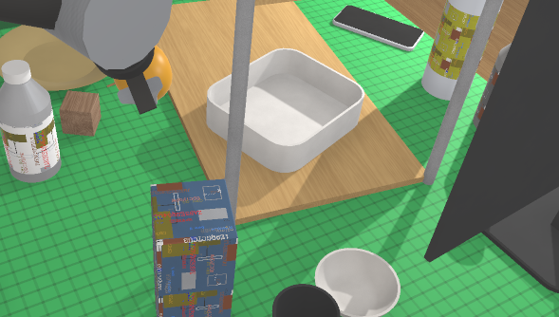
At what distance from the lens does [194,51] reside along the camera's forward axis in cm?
104.1

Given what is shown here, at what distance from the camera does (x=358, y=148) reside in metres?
0.910

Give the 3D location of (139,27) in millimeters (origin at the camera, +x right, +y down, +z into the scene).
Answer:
(-109, -102, 506)

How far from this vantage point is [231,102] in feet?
2.158

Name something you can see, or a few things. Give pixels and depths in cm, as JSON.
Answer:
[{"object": "bottle", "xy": [27, 124], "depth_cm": 75.1}, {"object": "tray", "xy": [288, 109], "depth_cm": 95.3}, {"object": "cube", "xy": [80, 113], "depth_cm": 85.9}, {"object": "phone", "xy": [379, 27], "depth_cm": 115.7}]

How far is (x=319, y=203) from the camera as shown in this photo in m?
0.833

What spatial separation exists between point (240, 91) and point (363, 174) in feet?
0.942

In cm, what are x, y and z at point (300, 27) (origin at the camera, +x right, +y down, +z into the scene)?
(3.6, -22.4, 112.6)

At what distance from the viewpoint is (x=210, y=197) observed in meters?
0.574

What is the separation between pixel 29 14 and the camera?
462 mm

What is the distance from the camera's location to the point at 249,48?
0.615 meters

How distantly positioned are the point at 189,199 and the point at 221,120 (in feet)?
1.050

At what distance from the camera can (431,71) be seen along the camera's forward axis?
3.358 ft

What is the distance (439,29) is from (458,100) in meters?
0.233
